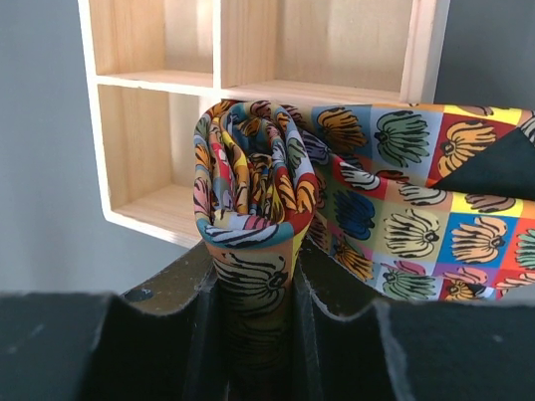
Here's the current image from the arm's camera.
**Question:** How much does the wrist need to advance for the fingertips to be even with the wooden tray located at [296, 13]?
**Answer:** 3.8 in

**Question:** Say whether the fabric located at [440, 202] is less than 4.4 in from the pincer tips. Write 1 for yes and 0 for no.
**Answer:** 1

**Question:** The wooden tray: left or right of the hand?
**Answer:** right

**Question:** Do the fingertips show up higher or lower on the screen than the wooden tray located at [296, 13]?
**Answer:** lower

